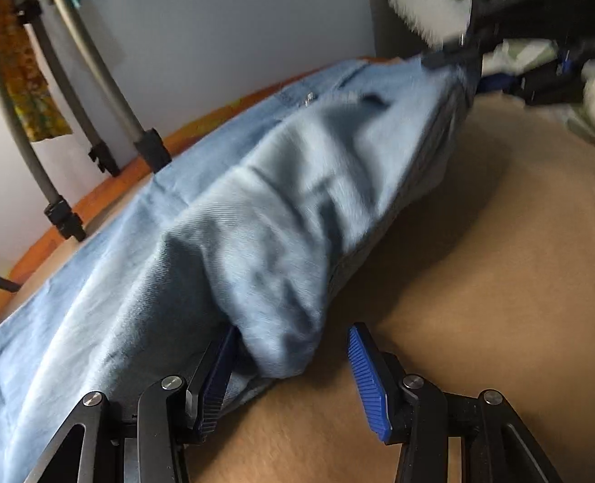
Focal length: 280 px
### In this image, is pixel (x=266, y=19) over 60 centimetres away from the camera? Write 1 for yes and 0 for no.
0

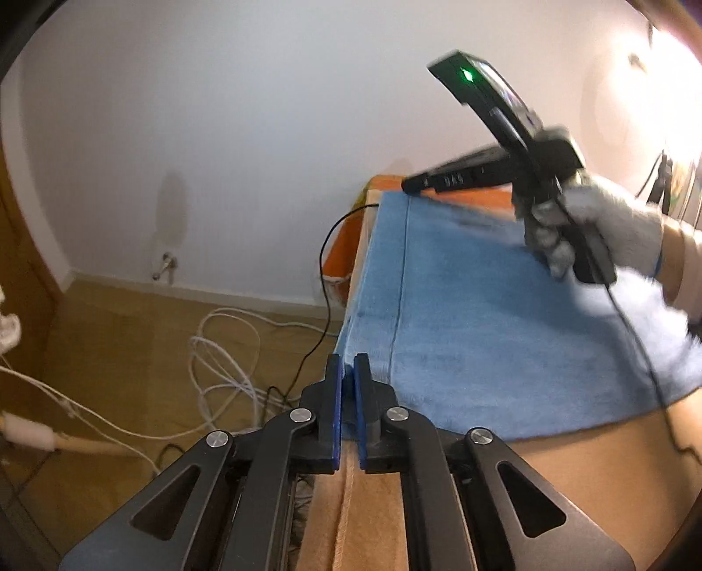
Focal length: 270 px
### In this image, is pixel (x=295, y=327) over 30 centimetres away from the camera? Write 1 for yes and 0 for no.
1

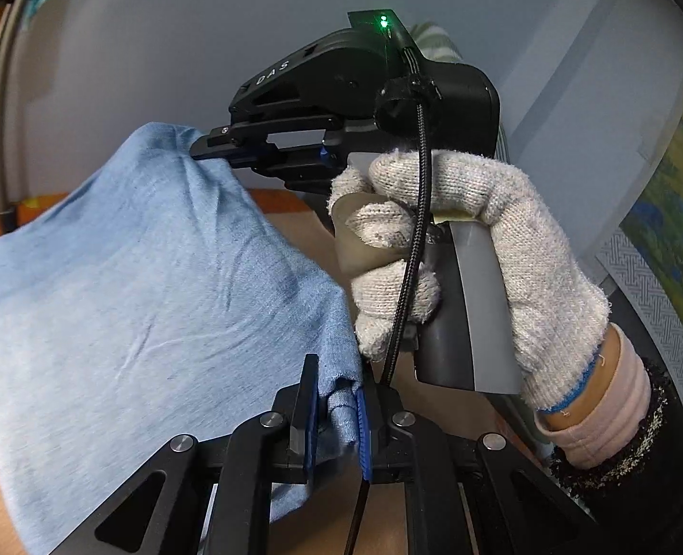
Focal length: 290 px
### In this image, is pixel (x=535, y=479) over 3 centimetres away from the camera? Write 1 for yes and 0 for no.
1

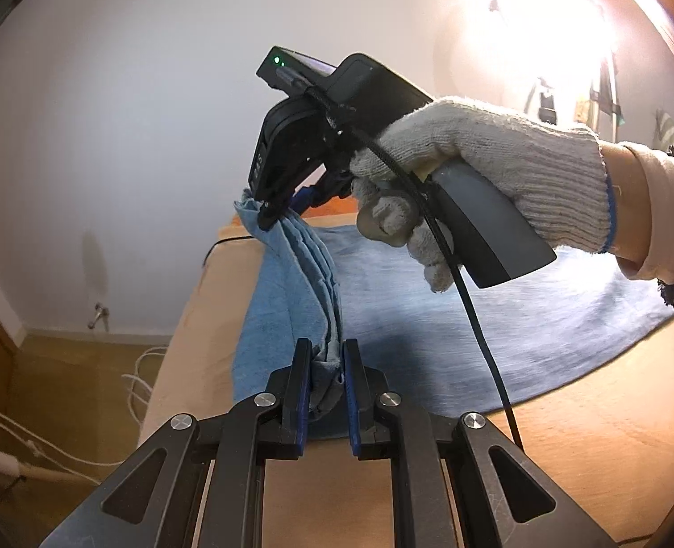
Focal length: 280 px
### In this image, is pixel (x=513, y=316) over 7 centimetres away from the camera? Write 1 for yes and 0 for no.
1

